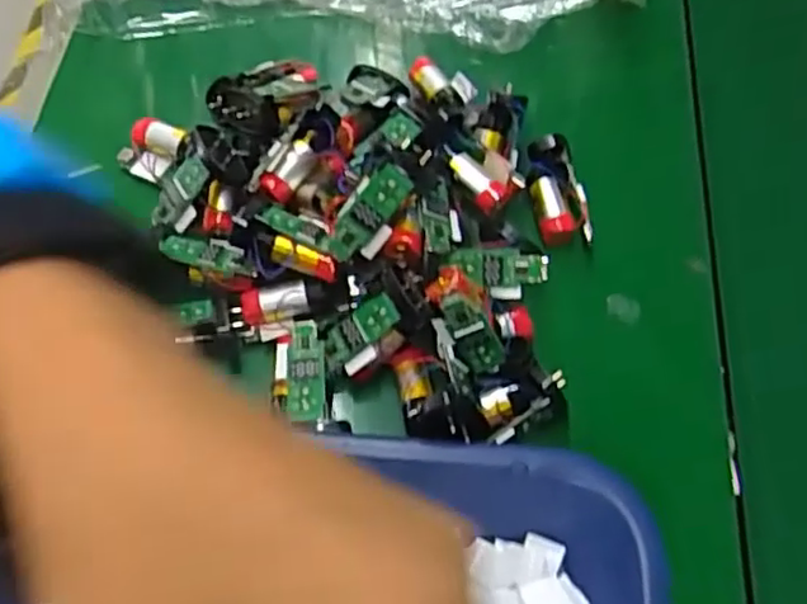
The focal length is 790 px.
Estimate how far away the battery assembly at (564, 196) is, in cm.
36.8
